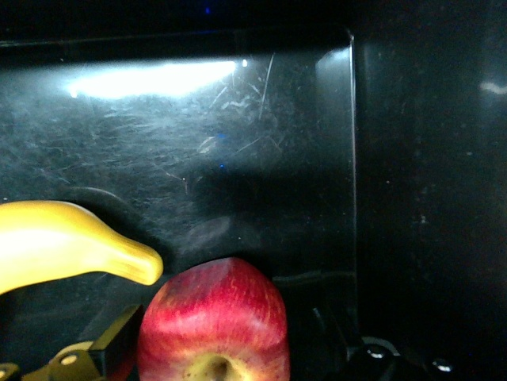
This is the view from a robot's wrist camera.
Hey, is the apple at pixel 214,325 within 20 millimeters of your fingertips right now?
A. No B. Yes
A
